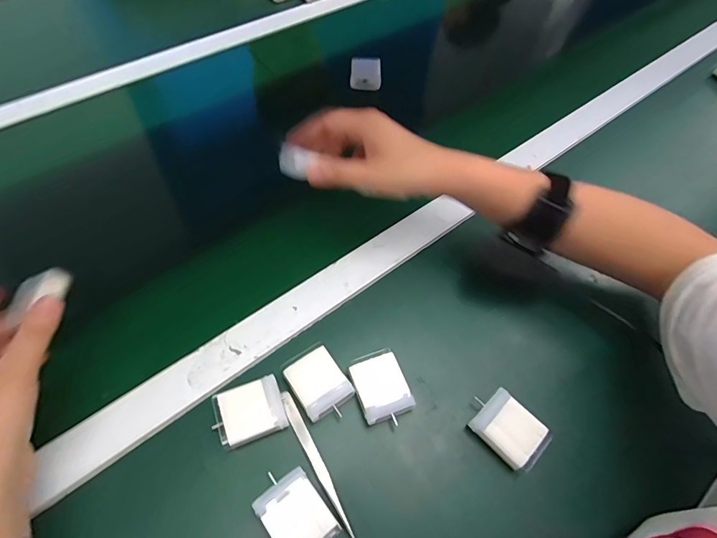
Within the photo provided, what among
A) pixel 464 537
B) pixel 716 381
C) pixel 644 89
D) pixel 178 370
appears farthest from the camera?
pixel 644 89

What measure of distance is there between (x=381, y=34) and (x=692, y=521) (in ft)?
7.12

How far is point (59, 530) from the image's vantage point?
262 millimetres

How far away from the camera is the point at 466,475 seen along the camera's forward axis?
1.067 feet

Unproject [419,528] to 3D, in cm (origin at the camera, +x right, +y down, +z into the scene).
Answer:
(4.5, 19.2, 30.6)

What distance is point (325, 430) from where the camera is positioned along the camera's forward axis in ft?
1.08

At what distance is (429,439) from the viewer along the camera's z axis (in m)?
0.34

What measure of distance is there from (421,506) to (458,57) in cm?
209.3

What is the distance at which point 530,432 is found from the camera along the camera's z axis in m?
0.33

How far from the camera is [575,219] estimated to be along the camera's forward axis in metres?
0.34

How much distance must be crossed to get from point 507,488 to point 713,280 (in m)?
0.21

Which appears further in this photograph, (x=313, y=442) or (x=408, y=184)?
(x=408, y=184)

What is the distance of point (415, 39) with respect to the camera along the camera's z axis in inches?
77.42

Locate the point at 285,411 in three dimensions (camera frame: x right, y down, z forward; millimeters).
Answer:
(-59, 114, 329)

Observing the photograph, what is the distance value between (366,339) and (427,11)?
74.12 inches

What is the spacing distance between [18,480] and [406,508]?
258 millimetres

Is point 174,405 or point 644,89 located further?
point 644,89

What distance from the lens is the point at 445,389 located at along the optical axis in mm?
356

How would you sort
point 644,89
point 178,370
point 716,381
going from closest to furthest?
point 716,381 < point 178,370 < point 644,89

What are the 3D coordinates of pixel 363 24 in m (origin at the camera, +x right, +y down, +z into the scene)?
(0.022, -1.157, 1.956)

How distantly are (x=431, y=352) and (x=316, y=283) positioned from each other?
0.12 m

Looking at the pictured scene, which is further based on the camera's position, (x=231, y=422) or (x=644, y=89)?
(x=644, y=89)

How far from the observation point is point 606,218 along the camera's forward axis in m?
0.33
